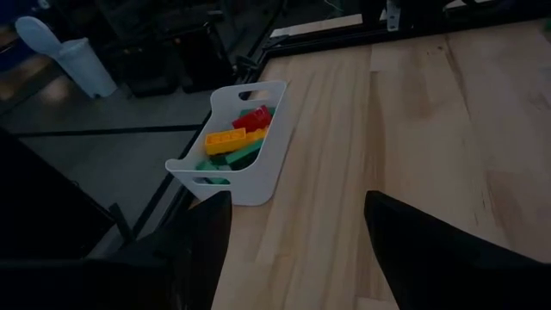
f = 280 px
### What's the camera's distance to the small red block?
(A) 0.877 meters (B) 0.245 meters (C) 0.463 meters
(C)

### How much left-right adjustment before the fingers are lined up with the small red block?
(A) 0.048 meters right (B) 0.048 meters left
(B)

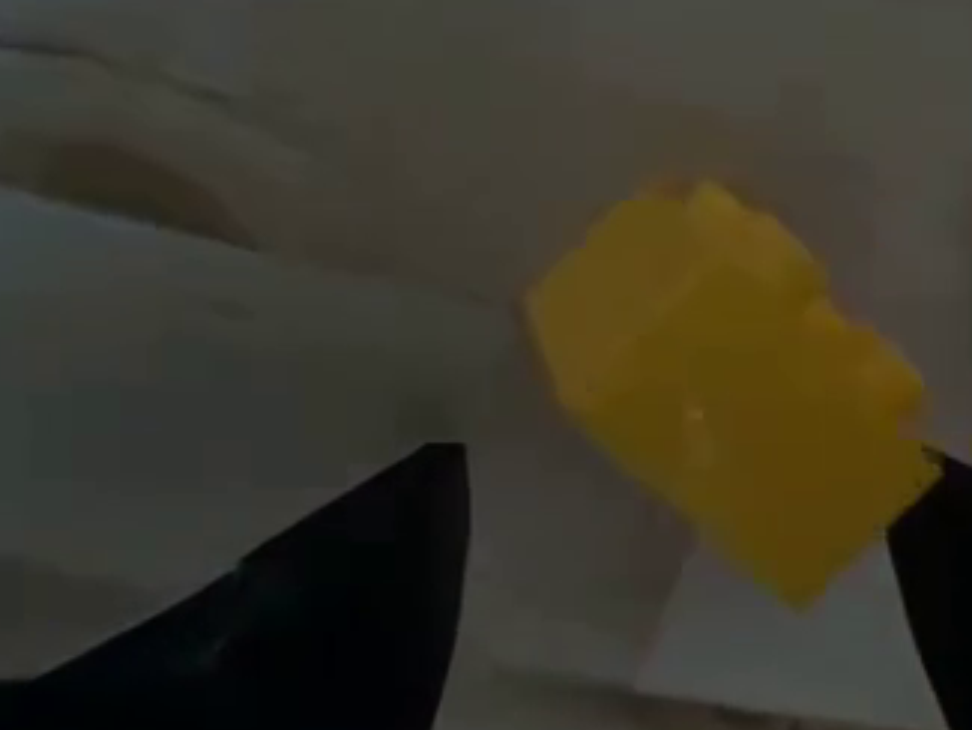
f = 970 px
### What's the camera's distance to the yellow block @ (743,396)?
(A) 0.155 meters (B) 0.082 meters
(B)

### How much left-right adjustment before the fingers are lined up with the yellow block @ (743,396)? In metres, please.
0.002 meters right

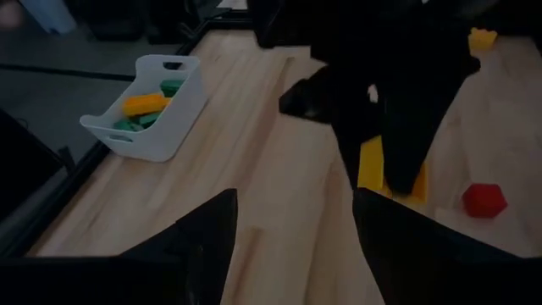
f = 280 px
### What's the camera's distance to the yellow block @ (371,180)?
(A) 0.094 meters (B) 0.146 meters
(B)

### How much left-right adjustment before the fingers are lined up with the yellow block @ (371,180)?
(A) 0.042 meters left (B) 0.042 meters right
(B)

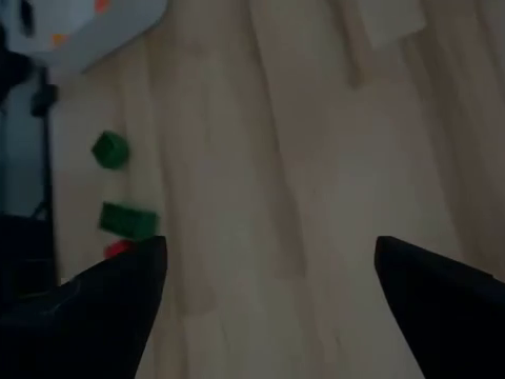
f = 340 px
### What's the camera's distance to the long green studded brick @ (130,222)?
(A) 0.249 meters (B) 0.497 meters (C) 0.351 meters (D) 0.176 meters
(C)

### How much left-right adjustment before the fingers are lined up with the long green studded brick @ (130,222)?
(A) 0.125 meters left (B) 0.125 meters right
(A)

